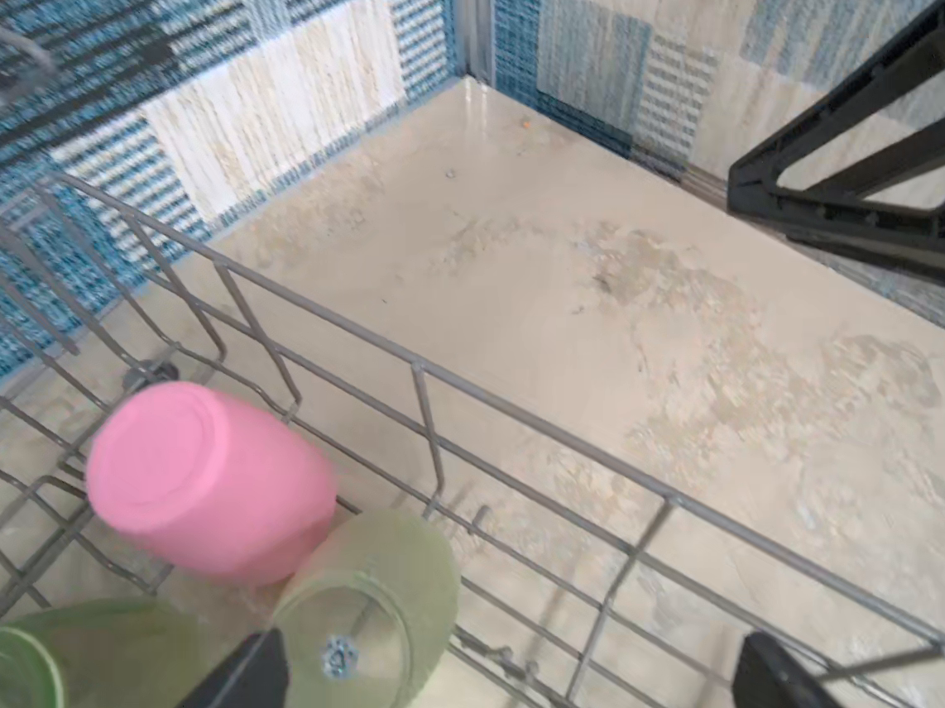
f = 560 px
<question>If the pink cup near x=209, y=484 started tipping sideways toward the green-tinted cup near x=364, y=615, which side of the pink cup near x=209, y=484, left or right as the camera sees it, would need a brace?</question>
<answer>right</answer>
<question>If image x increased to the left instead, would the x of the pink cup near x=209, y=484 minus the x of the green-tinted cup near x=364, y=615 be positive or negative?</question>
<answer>positive</answer>
